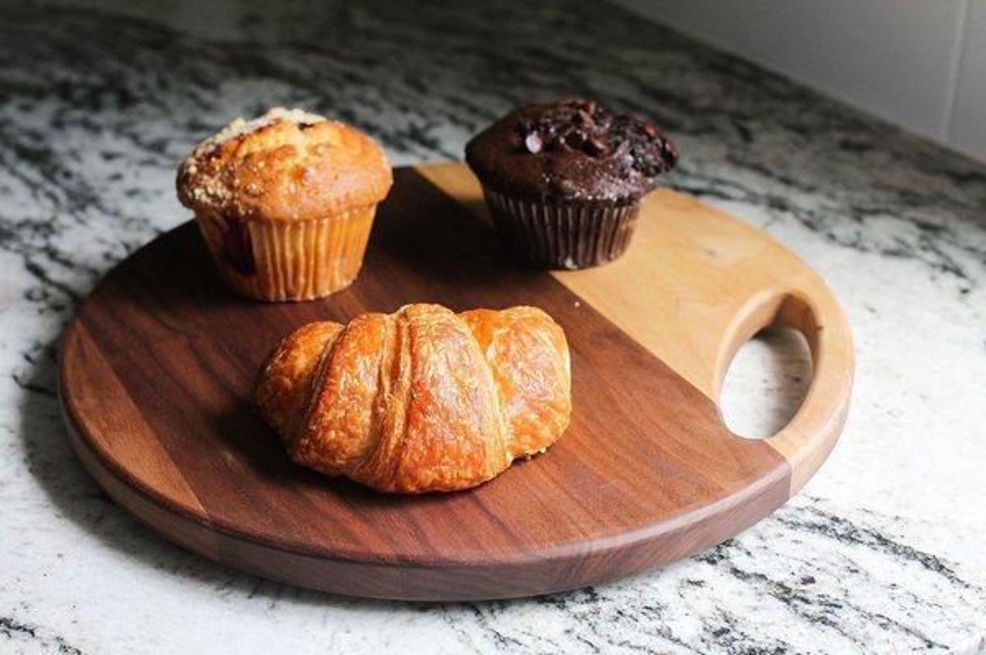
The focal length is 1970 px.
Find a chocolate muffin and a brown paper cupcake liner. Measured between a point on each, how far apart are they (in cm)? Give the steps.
Chocolate muffin: at (569, 179), depth ≈ 86.2 cm
Brown paper cupcake liner: at (288, 253), depth ≈ 86.2 cm
Difference across the image ≈ 12.7 cm
Depth difference = 86.2 − 86.2 = 0.0 cm
Straight-line distance = √(difference across the image² + depth difference²) = √(12.7² + 0.0²) = 12.7 cm
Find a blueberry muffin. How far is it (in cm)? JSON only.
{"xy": [286, 202], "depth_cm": 84.5}
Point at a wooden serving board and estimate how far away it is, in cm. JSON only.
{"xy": [539, 506], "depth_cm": 74.5}
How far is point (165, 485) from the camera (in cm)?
75.5
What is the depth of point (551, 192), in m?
0.862
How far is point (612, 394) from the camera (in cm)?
80.8
